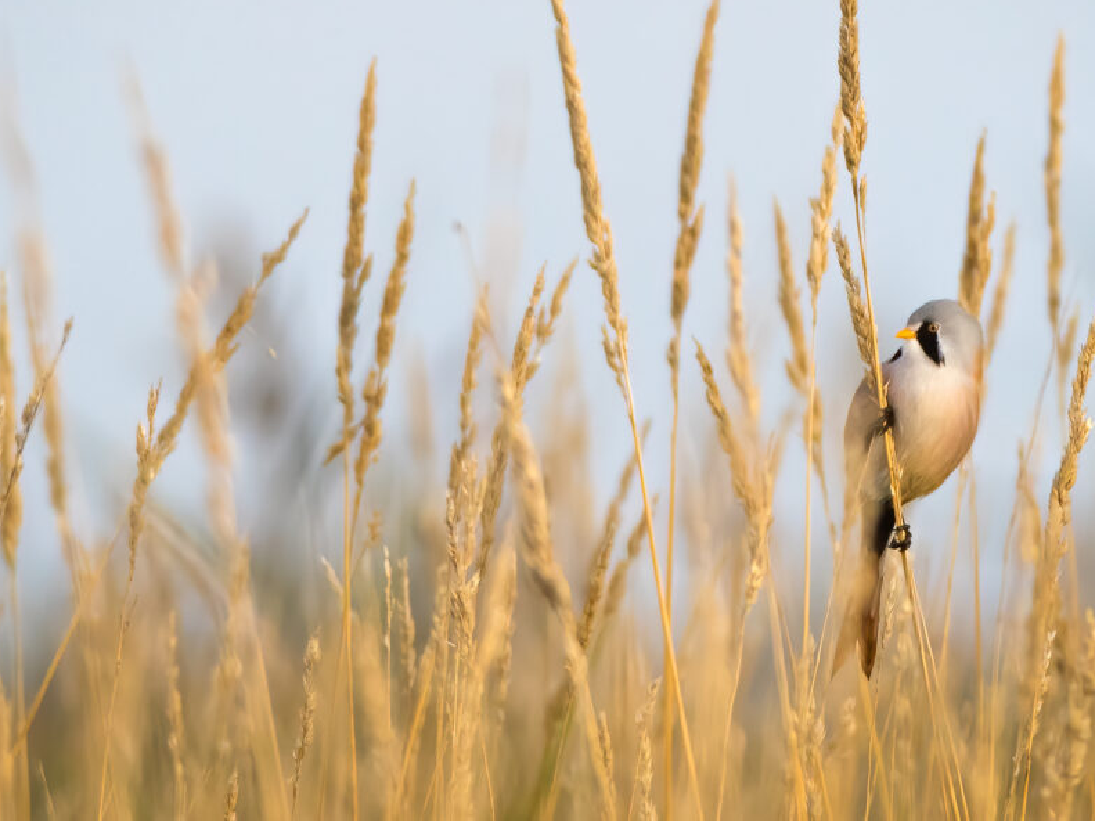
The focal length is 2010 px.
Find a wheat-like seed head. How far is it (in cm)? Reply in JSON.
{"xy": [1065, 476], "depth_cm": 65.5}
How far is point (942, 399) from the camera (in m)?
0.832
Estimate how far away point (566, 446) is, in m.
0.902
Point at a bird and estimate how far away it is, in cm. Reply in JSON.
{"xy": [919, 447], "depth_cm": 82.3}
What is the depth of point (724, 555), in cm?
78.6
